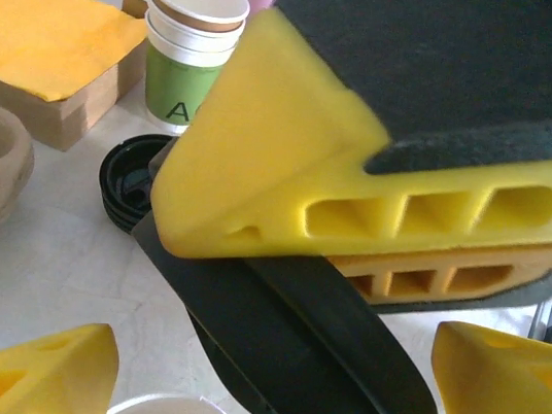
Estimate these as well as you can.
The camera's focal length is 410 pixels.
Input: Work out which of the surface at (471, 357) and the surface at (129, 103) is closer to the camera.
Output: the surface at (471, 357)
Input: distance from the surface at (41, 336) to the surface at (129, 103)?
Output: 10.2 inches
Input: Can you tell if the surface at (41, 336) is closer to the camera than the surface at (284, 344)?
Output: no
